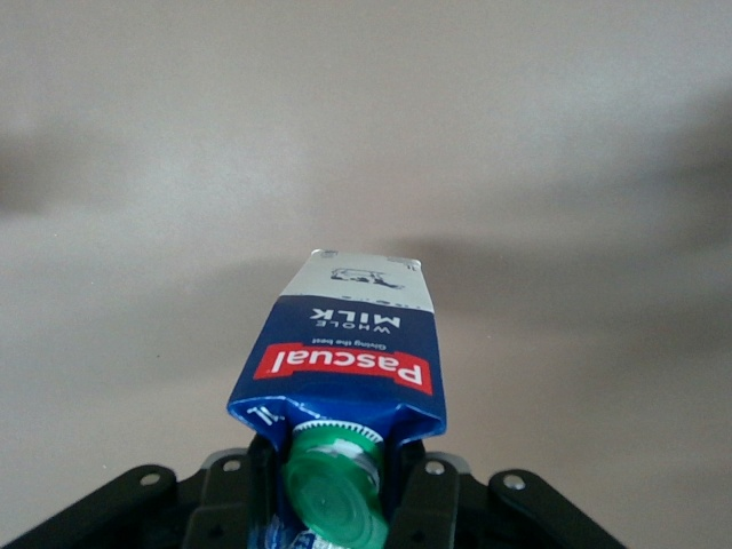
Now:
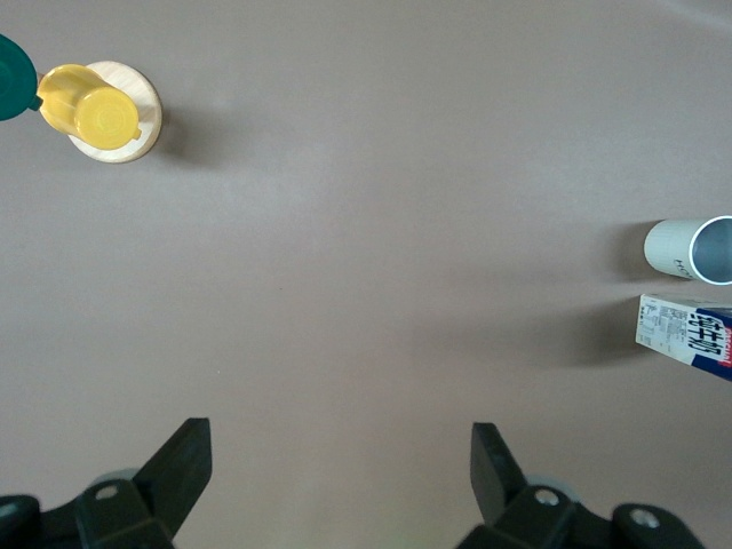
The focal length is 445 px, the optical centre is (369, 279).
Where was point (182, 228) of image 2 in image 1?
[11, 294]
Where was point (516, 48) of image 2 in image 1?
out of view
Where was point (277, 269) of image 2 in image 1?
[144, 331]
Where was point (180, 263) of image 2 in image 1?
[19, 340]
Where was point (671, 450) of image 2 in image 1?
[707, 495]
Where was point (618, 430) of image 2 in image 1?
[630, 479]
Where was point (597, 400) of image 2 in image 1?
[597, 445]
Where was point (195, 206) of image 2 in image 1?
[20, 264]
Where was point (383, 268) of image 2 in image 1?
hidden
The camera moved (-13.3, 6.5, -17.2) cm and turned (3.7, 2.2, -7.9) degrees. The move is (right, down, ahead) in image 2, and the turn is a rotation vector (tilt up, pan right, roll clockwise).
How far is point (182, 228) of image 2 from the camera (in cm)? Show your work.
Match in image 1: (11, 294)
Lens distortion: small
Without the rotation = (11, 294) rotated by (-3.7, -2.2, 7.9) degrees = (-19, 271)
Parallax in x = -19 - 182 = -201 px
Pixels from centre = -19 - 369 = -388 px
Depth = (focal length * move right - pixels from centre * move ahead) / parallax = (445 * (-13.3) - (-388) * (-17.2)) / (-201) = (-5918.5 - 6673.6) / (-201) = -12592.1 / (-201) = 62.6 cm
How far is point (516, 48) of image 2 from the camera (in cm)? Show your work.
Match in image 1: out of view, so can't triangulate
Estimated depth ~ 58.3 cm
